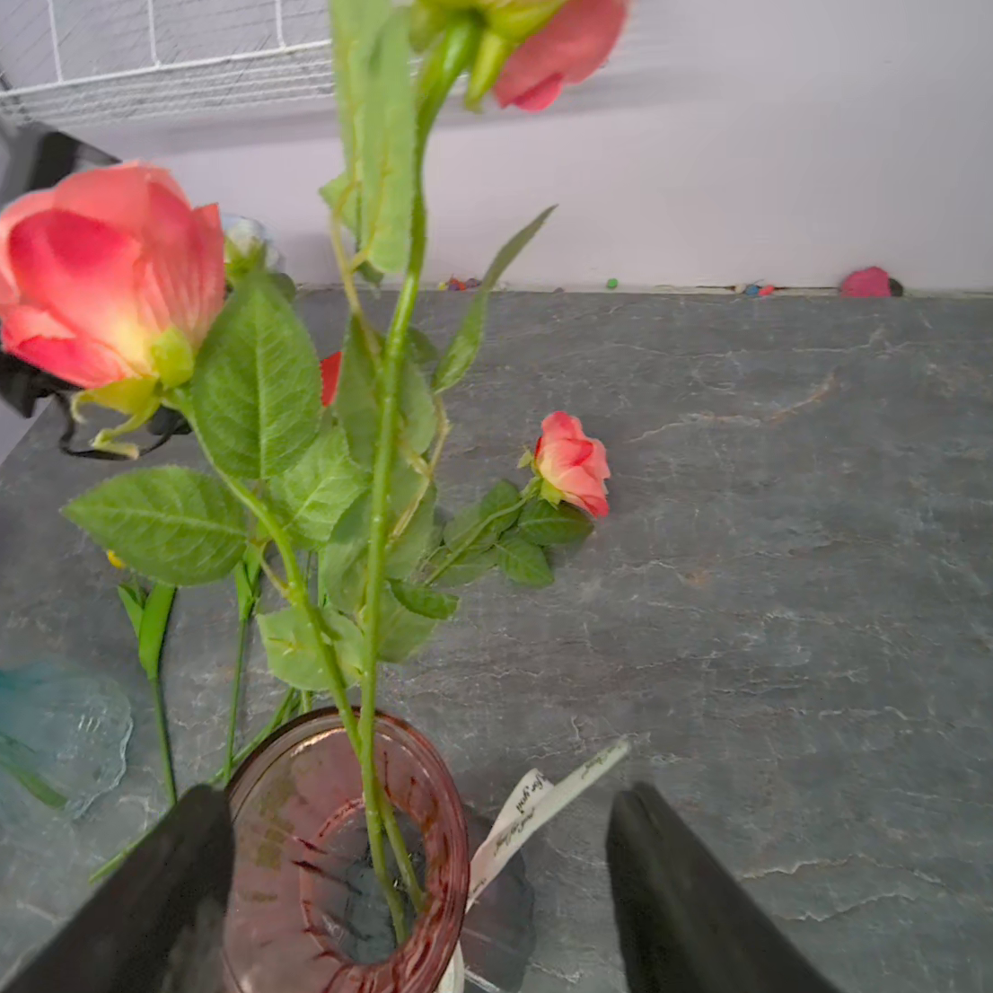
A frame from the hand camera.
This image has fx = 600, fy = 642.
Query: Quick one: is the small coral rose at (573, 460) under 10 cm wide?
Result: yes
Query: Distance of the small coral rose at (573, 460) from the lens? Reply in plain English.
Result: Looking through the camera, the small coral rose at (573, 460) is about 48.2 cm away.
